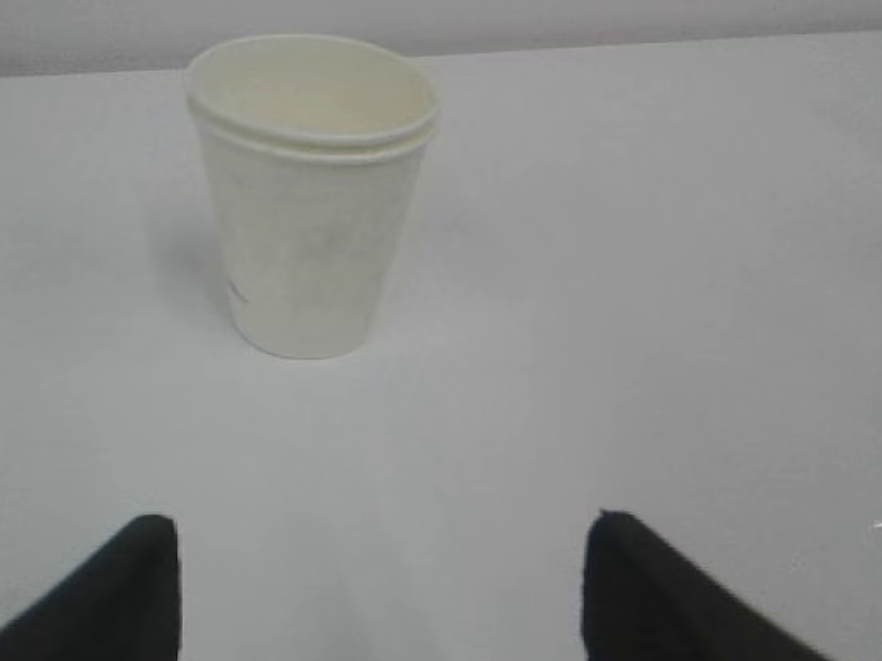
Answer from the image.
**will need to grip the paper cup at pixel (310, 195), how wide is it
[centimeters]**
6.2cm.

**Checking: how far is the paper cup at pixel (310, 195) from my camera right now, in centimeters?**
24.3cm.

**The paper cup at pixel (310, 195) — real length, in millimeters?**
107mm.

